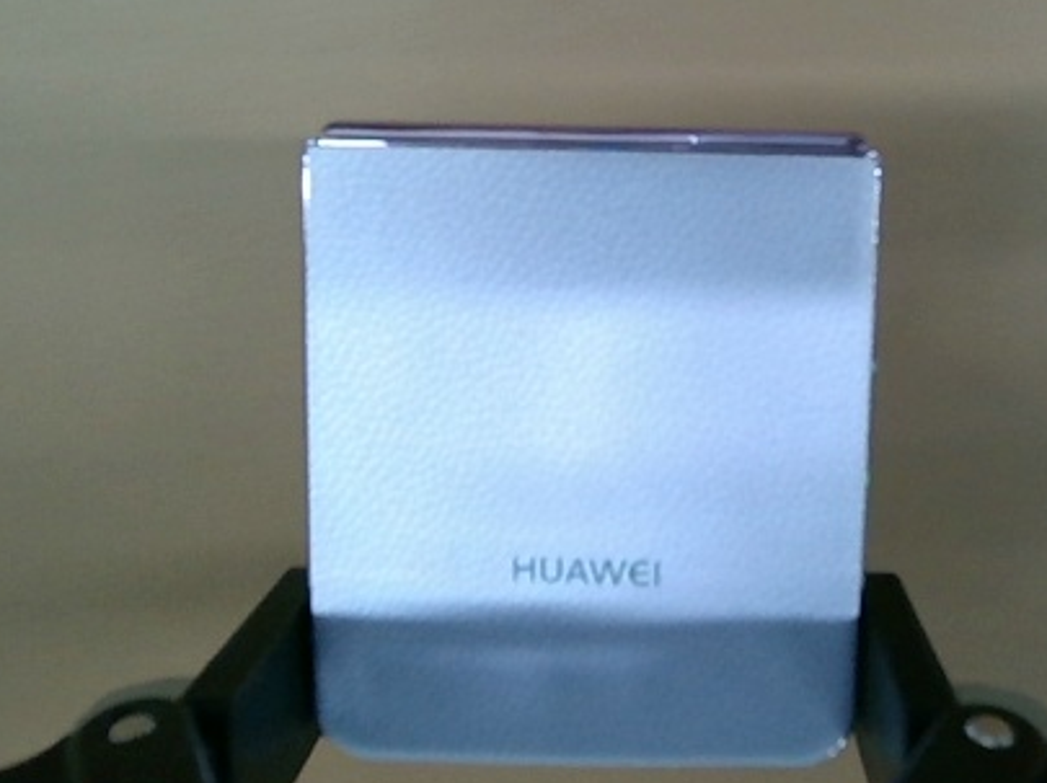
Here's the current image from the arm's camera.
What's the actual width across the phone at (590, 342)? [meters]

Around 0.073 meters across.

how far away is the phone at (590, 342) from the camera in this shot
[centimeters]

It's roughly 12.8 centimeters from the lens.

